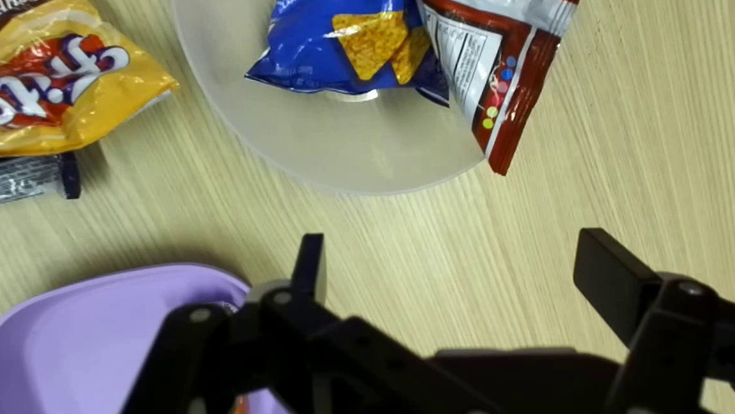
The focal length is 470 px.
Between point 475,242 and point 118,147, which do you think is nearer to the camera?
point 118,147

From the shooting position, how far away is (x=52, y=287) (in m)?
0.31

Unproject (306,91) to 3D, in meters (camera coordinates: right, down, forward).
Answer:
(-0.038, -0.072, 0.291)

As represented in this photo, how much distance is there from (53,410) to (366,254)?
9.69 inches

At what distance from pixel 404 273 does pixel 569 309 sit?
15.8cm

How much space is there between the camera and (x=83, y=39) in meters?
0.26

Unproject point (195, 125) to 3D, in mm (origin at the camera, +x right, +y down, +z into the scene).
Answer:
(-113, -54, 305)

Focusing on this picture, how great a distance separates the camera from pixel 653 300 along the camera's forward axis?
12.3cm

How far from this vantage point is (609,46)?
0.35 metres

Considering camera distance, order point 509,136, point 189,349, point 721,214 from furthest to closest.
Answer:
point 721,214
point 509,136
point 189,349

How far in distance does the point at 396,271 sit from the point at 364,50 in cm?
17.1

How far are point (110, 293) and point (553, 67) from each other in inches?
13.94

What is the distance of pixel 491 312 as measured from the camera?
392 millimetres

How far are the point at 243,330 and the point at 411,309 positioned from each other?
275mm

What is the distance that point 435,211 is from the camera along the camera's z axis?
1.176ft

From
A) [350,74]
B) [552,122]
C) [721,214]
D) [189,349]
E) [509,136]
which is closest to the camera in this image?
[189,349]

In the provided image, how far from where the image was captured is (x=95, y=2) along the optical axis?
10.87 inches

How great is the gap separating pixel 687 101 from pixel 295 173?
337 millimetres

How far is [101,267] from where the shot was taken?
31.5cm

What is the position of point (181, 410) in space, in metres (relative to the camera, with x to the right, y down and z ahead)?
(-0.032, 0.035, 0.081)

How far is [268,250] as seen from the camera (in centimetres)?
33.6

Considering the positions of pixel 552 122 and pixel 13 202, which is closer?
pixel 13 202

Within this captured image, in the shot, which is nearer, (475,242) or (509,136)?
(509,136)
